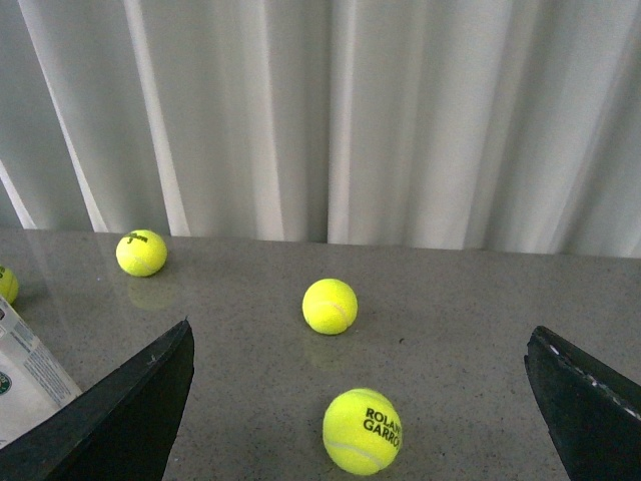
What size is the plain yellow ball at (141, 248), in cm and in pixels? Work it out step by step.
Real span ~ 6.7 cm
Endpoints: (141, 229), (141, 276)
Apparent span = 276 - 229 = 47 px
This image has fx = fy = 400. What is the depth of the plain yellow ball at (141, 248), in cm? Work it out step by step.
Distance = focal length * real span / apparent span = 400 * 6.7 / 47 = 57.0 cm
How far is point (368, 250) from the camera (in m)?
0.673
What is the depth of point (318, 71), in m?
0.573
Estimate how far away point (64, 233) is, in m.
0.714
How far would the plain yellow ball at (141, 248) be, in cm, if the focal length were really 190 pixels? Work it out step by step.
Distance = focal length * real span / apparent span = 190 * 6.7 / 47 = 27.1 cm
